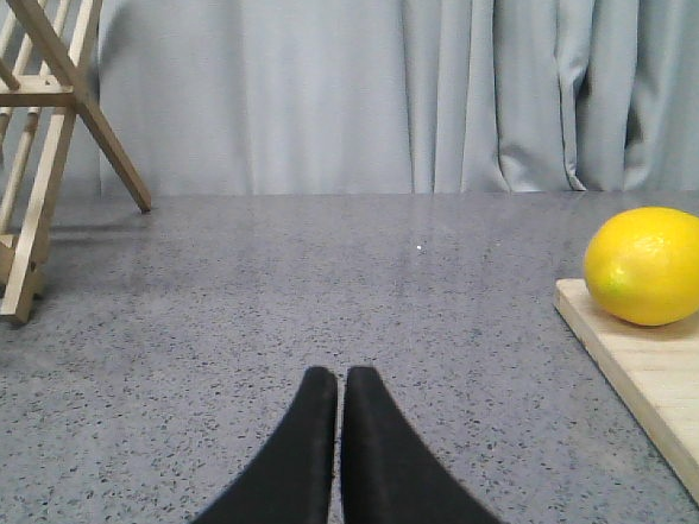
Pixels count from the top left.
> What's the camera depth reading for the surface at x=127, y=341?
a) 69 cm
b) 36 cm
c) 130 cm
b
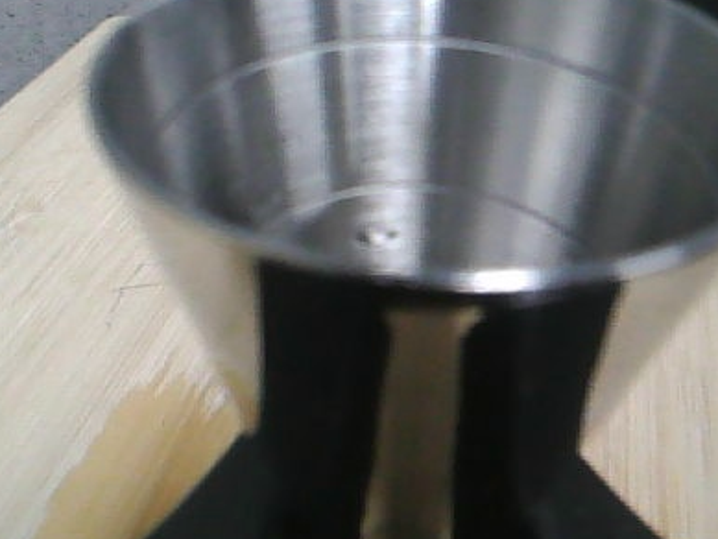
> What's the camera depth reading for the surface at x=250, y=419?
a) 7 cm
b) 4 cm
a
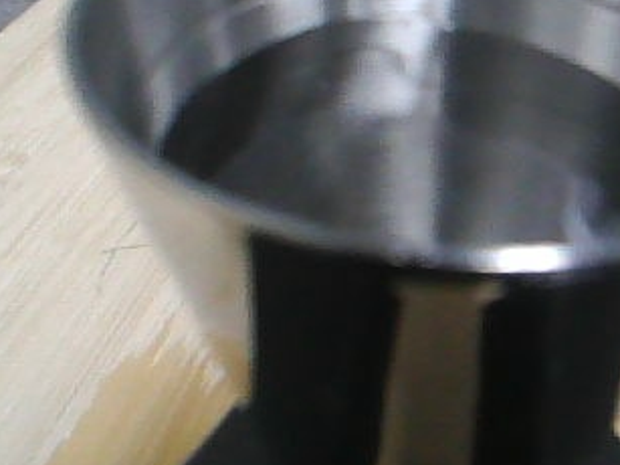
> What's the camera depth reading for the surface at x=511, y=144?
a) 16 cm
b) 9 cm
b
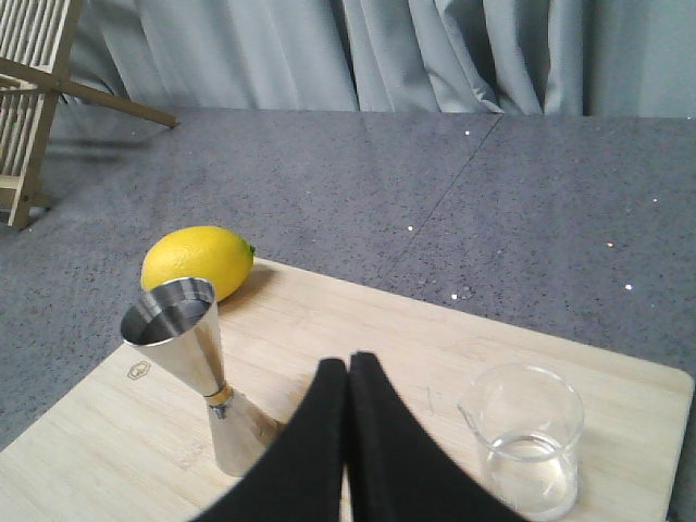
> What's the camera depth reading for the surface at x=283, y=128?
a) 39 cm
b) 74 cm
b
